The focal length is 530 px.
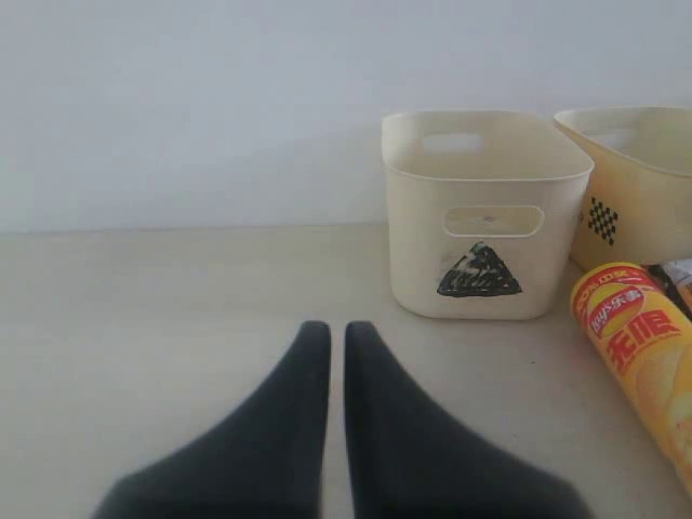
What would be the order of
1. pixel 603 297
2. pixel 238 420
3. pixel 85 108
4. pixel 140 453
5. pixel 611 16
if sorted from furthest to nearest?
pixel 85 108, pixel 611 16, pixel 603 297, pixel 140 453, pixel 238 420

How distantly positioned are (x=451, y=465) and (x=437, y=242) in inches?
15.55

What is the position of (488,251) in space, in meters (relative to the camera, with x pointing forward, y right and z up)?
(0.449, 0.122, -0.013)

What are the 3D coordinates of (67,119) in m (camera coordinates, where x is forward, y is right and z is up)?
(0.626, -0.320, 0.135)

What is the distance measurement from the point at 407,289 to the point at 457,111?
0.791ft

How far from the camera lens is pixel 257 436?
0.069 metres

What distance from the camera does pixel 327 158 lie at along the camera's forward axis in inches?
25.64

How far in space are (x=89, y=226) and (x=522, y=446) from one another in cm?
58.2

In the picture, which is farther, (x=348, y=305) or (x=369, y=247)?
(x=369, y=247)

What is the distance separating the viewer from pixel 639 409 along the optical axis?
35.3 centimetres

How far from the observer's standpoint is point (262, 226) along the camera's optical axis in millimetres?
699

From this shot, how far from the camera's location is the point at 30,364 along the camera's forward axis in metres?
0.456

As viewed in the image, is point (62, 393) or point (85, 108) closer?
point (62, 393)

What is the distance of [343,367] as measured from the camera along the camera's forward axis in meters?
0.108

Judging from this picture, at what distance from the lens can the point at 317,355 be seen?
0.320 feet

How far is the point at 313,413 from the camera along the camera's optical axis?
78 mm

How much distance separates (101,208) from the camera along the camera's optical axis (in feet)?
2.242

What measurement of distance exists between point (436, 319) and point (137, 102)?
415 millimetres

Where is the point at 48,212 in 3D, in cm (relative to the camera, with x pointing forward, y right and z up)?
(68.6, -37.6, 3.0)

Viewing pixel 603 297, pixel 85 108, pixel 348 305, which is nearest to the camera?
pixel 603 297

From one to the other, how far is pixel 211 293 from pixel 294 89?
0.812 ft

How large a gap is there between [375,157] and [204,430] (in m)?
0.384
